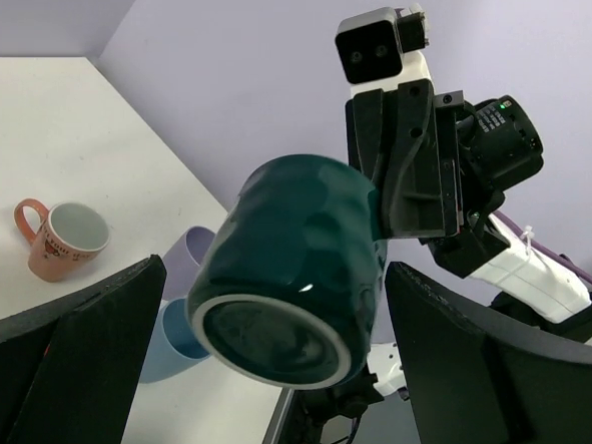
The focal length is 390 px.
Depth reading at pixel (123, 406)? Report lengths in inches. -> 5 inches
Depth reading at pixel (315, 157)? Report lengths in inches. -> 8 inches
Depth reading at pixel (546, 354)? Report lengths in inches. -> 3 inches
